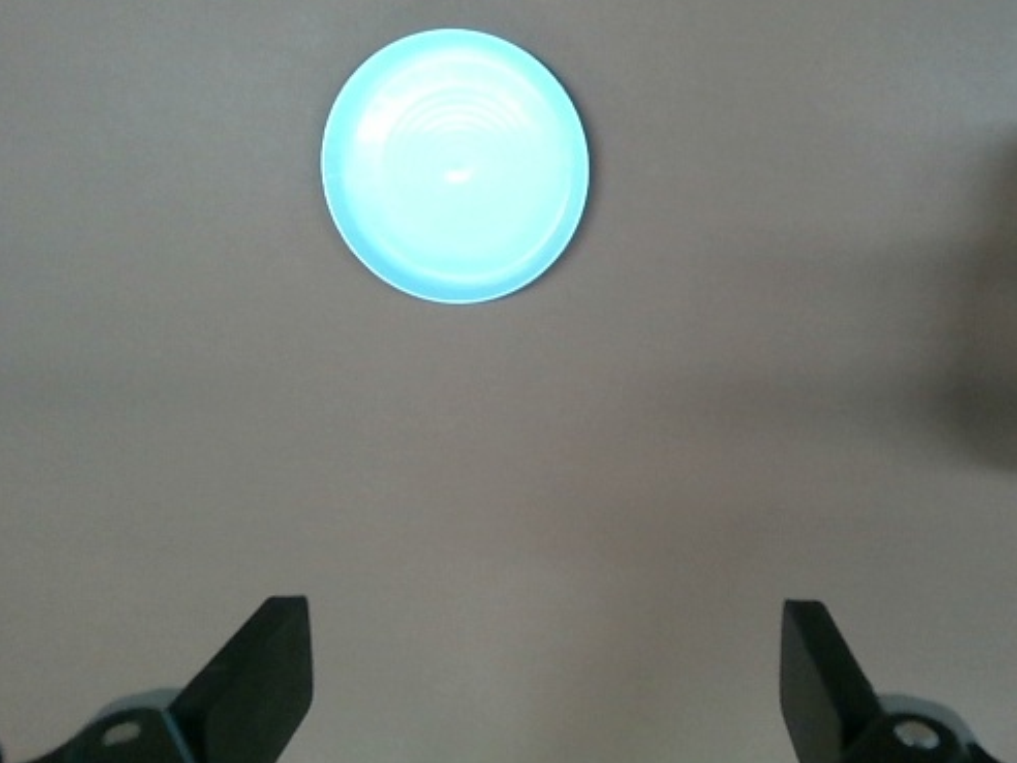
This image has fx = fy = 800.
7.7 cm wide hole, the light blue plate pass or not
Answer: no
